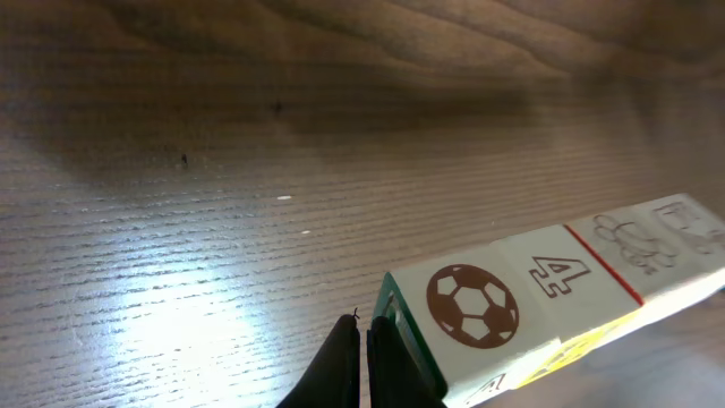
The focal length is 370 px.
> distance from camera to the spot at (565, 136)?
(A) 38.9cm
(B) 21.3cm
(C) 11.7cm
B
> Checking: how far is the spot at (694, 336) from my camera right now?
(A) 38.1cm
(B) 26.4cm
A
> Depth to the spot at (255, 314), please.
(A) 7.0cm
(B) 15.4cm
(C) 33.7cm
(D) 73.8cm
B
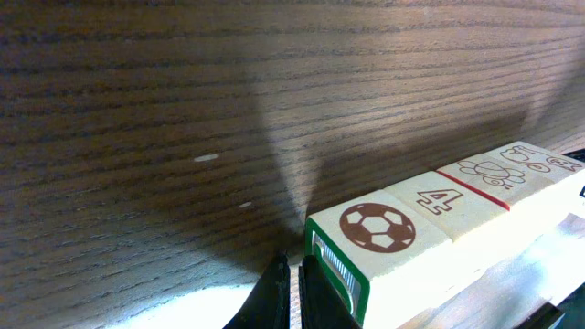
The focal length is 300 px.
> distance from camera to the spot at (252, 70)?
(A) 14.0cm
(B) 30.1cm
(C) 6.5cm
C
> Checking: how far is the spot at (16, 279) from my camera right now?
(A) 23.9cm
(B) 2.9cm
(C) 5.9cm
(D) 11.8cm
C
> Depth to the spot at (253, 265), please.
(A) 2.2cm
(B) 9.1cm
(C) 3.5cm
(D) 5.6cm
B
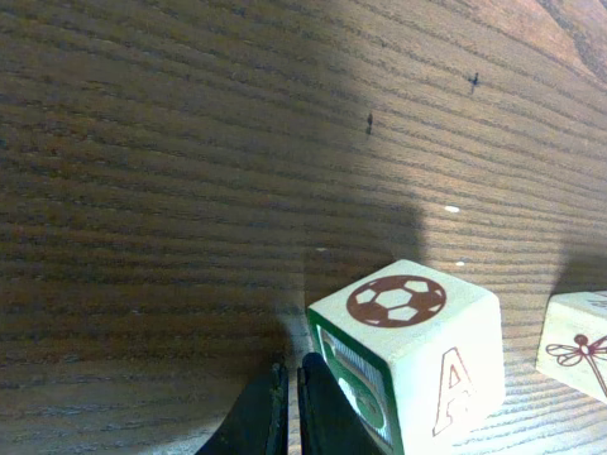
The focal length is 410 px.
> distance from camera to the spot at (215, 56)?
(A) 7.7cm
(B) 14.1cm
A
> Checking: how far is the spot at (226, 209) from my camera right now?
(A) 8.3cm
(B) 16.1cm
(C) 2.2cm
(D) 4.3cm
A
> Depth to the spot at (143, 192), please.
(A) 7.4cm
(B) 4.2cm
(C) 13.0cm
A
